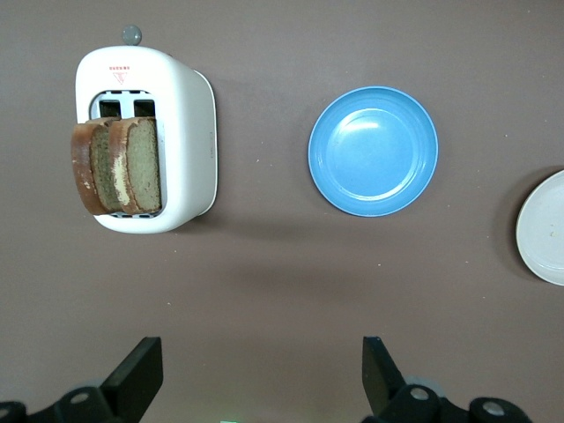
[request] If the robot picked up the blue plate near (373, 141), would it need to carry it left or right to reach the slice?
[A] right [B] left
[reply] B
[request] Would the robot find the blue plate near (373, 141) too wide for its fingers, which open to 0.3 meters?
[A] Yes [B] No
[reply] B
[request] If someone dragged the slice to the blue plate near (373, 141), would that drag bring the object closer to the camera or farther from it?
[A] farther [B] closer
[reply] A
